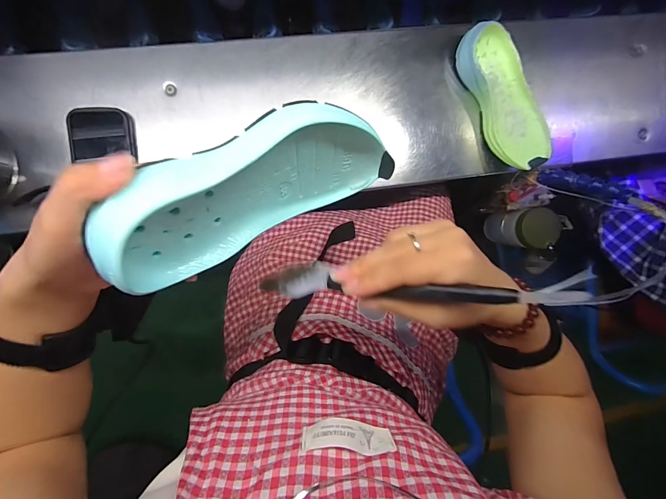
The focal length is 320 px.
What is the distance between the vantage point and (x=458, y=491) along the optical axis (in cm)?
19.7

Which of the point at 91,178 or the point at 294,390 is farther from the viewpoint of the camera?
the point at 294,390

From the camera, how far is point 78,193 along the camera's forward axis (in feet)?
0.514

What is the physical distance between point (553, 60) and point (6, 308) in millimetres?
778

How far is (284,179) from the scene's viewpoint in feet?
0.782

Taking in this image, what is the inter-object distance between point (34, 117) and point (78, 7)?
0.190 meters

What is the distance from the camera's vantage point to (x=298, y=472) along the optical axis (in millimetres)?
201

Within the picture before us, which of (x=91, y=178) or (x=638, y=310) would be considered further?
(x=638, y=310)

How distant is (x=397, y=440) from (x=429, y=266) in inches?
5.17

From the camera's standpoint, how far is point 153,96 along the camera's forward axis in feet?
1.524

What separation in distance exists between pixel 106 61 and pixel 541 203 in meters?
0.753

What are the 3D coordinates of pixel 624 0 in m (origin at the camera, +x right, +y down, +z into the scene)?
(0.548, -0.469, 0.609)

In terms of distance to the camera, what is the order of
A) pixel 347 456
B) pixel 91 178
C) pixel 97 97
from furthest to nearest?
pixel 97 97, pixel 347 456, pixel 91 178

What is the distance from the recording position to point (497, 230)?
0.660 meters

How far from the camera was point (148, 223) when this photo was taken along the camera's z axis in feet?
0.606

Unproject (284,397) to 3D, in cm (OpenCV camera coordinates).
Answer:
(-4.1, 12.5, 27.4)

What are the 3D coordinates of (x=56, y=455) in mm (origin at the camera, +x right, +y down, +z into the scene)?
(-207, 154, 242)

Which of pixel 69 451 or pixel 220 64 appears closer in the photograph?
pixel 69 451

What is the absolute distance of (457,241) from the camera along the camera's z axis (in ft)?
0.670

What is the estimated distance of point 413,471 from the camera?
0.692 ft

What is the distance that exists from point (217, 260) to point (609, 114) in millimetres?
732

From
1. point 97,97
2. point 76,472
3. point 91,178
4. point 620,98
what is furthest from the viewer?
point 620,98

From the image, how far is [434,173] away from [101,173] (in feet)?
1.561
